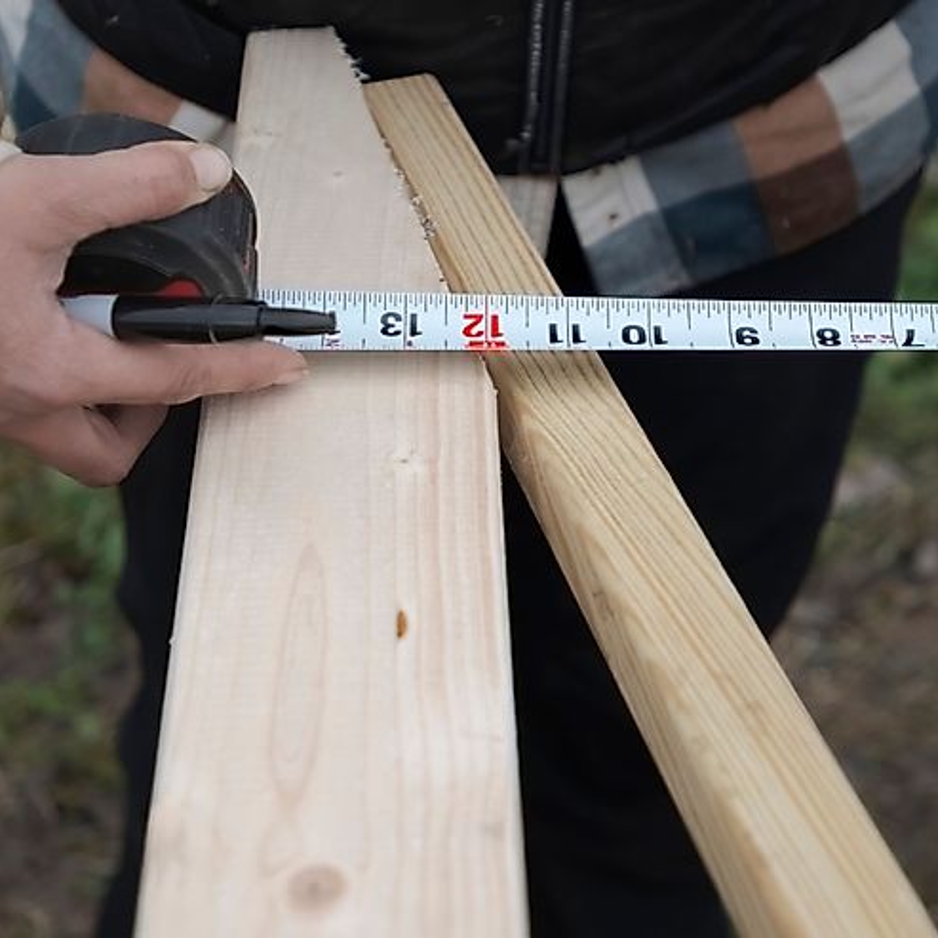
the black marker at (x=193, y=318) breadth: 1.2 cm
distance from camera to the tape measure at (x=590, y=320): 78.2 cm
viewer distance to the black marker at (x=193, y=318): 72.8 cm
